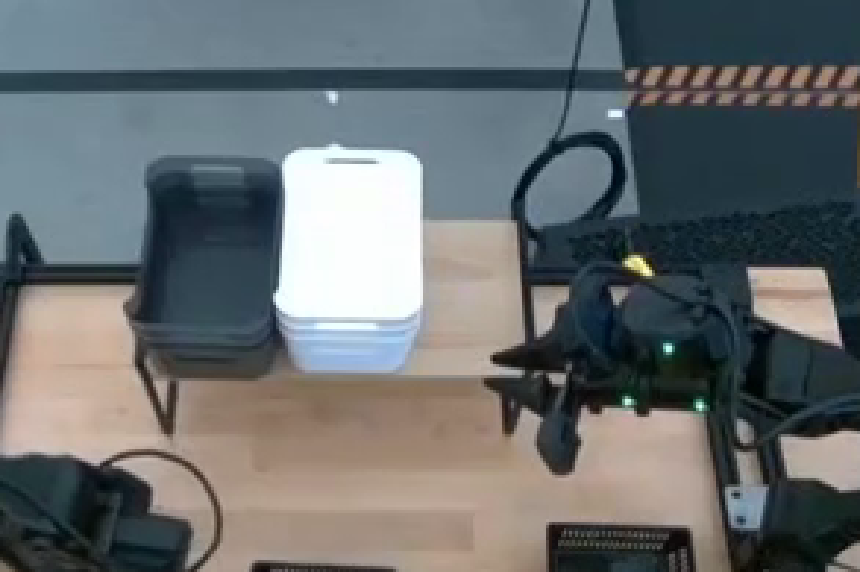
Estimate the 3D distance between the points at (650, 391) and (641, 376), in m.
0.01
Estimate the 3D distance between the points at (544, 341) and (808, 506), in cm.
30.8
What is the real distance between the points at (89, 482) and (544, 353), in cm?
41.2
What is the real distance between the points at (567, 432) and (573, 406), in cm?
4.1
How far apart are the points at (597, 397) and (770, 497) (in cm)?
28.0
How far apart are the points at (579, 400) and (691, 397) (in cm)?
9.3
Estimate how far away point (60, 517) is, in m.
0.75
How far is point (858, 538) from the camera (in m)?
0.87
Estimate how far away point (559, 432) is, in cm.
76.3
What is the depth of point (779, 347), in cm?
71.9
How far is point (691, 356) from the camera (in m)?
0.70
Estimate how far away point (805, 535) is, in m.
0.88
